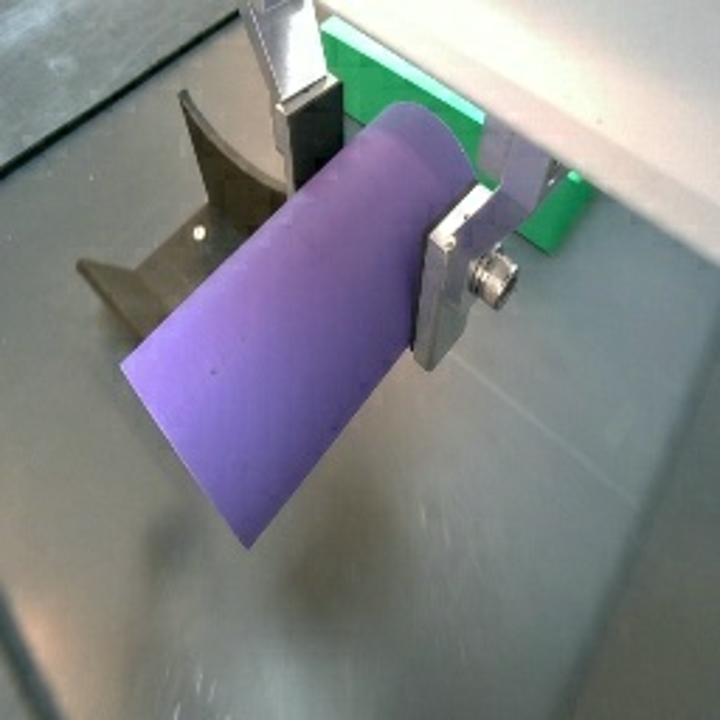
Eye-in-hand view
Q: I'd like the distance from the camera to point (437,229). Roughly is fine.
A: 4 in
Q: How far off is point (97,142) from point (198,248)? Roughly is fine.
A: 6 in
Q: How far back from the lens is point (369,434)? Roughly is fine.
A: 10 in
